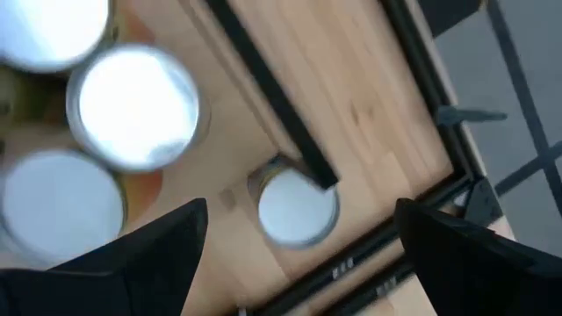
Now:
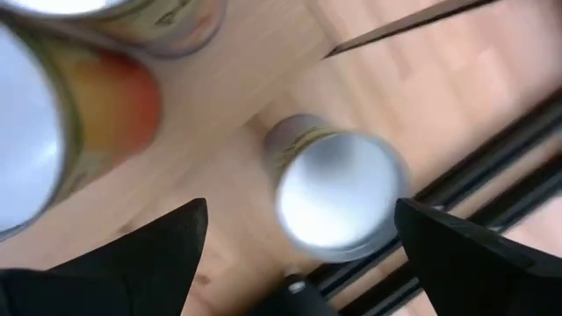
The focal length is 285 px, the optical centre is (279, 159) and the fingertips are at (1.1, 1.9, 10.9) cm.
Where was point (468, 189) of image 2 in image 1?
[369, 254]
